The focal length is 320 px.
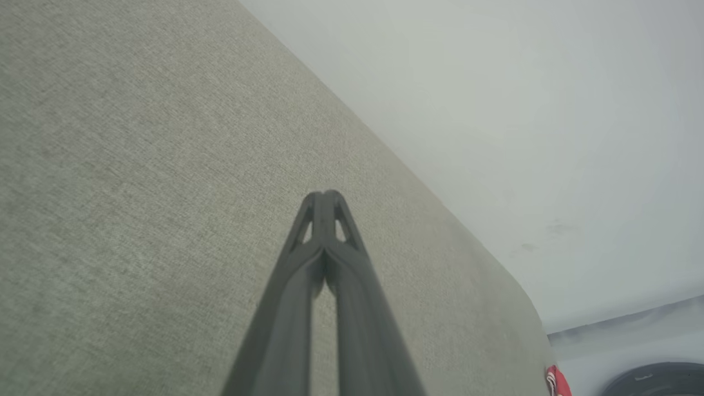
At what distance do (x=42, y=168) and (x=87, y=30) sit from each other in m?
0.107

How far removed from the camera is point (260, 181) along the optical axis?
0.765 feet

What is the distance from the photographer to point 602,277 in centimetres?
94.0

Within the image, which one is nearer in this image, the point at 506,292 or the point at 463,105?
the point at 506,292

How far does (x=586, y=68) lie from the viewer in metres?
0.556

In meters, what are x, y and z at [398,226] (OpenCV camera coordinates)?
(0.052, 0.031, 0.359)

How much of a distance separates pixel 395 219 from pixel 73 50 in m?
0.312

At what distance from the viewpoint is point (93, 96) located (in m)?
0.167

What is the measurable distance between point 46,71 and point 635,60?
2.593 ft

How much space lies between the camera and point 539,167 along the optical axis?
0.706 metres

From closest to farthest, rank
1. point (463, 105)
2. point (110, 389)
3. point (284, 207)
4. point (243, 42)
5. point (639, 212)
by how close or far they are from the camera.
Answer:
point (110, 389) < point (284, 207) < point (243, 42) < point (463, 105) < point (639, 212)

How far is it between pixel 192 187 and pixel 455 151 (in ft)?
2.014

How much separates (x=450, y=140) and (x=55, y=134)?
0.652 meters

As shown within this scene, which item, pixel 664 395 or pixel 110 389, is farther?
pixel 664 395

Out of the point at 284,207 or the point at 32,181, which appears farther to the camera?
the point at 284,207

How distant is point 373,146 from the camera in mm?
435

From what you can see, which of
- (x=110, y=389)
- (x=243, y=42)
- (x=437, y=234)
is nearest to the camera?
(x=110, y=389)

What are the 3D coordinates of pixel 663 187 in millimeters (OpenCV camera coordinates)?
(707, -23, 711)

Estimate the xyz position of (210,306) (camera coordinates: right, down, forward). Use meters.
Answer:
(-0.076, 0.059, 0.170)

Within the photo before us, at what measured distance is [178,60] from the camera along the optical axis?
0.228m

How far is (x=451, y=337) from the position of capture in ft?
1.089

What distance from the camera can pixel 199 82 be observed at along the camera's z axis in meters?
0.233

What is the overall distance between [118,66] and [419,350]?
31.6 cm
